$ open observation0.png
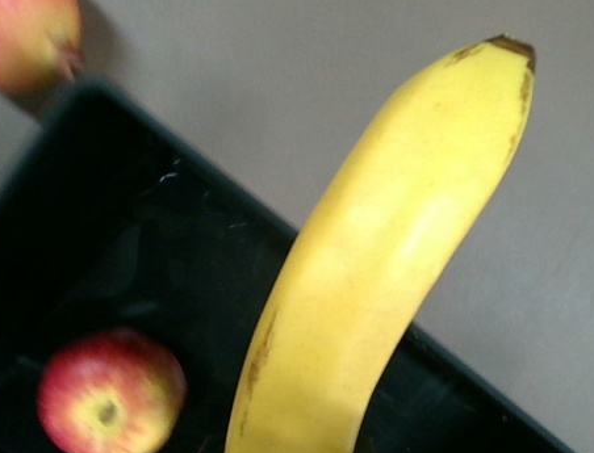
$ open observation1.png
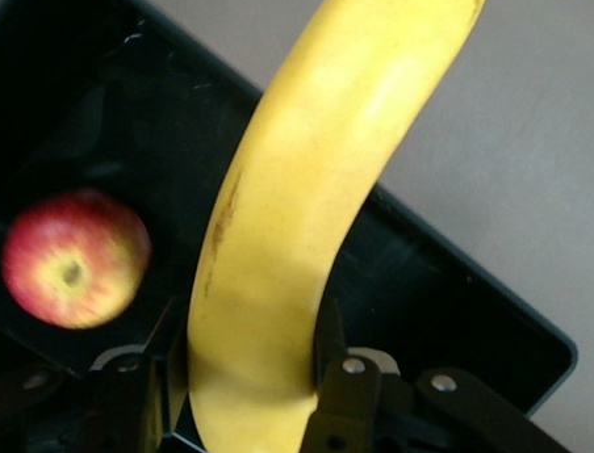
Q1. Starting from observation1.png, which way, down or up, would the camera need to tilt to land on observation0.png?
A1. up

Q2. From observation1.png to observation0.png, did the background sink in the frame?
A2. yes

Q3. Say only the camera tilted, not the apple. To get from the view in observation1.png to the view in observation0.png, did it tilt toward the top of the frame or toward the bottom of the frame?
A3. toward the top of the frame

